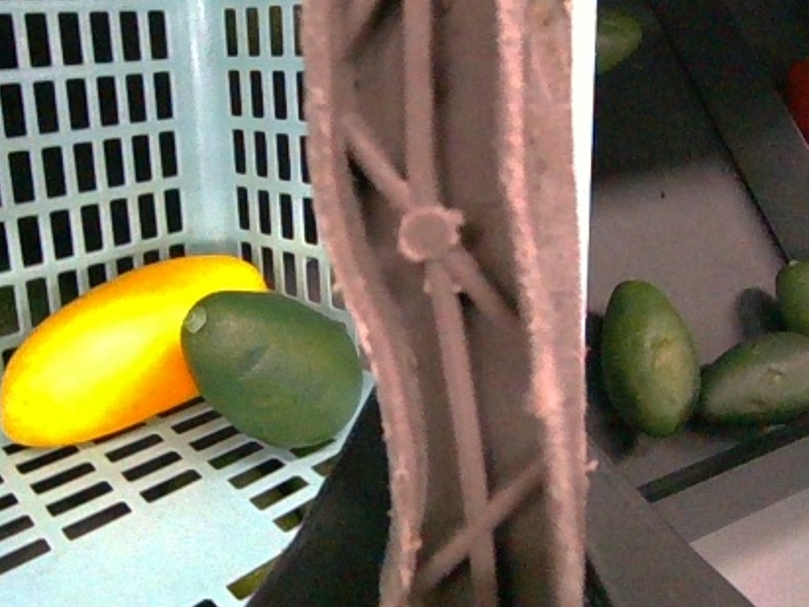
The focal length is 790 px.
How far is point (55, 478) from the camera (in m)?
0.290
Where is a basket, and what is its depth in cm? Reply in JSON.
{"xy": [22, 69], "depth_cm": 29.6}
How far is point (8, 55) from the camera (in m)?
0.298
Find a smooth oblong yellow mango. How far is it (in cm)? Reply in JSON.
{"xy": [101, 364], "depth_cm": 29.2}
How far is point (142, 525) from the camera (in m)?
0.264
